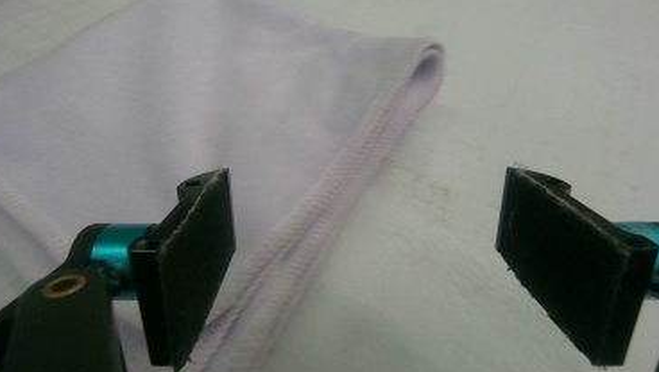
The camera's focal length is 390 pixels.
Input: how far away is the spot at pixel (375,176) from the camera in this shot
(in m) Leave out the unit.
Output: 0.192
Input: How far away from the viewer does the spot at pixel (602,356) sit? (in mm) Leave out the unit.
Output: 71
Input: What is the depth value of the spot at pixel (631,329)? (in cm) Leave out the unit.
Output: 6.9
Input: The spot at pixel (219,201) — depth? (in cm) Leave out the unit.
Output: 9.6
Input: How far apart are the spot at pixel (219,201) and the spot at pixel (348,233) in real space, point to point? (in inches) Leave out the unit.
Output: 3.3
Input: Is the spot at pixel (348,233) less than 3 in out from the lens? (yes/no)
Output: no
